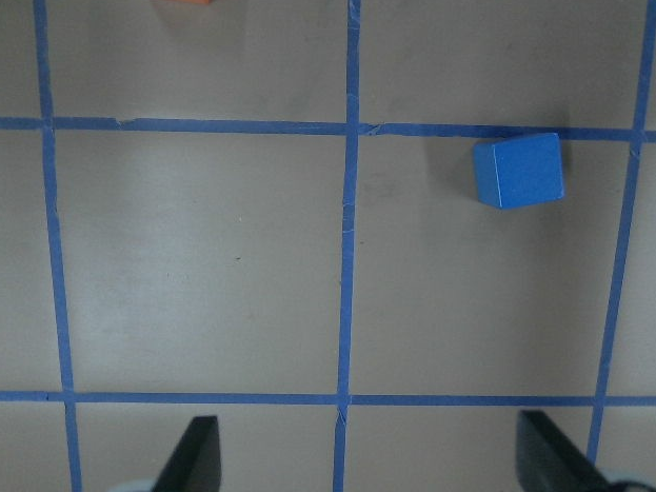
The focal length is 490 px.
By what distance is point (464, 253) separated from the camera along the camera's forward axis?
41.8cm

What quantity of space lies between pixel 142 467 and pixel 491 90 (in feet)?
1.49

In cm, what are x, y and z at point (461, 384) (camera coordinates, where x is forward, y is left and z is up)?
(44.1, -12.1, -12.5)

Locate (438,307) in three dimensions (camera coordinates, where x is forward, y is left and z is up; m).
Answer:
(0.427, -0.097, -0.054)

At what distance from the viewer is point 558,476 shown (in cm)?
11.7

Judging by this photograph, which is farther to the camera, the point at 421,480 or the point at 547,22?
the point at 421,480

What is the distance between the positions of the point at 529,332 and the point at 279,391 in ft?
0.75

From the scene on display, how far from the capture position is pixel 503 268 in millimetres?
421

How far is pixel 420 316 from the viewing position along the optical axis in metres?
0.43

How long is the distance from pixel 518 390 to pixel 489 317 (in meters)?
0.08

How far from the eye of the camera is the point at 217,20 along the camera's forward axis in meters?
0.38

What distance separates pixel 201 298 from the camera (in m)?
0.42

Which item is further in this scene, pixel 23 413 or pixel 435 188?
pixel 23 413

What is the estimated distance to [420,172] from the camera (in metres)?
0.40

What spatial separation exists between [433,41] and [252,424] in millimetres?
364

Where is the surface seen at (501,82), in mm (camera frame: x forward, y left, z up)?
(391, -140, 132)

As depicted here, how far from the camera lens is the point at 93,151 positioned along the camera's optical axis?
0.40m

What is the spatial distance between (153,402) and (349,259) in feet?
0.72

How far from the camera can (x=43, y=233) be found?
16.10 inches

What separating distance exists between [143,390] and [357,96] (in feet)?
1.04

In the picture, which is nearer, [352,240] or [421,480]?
[352,240]
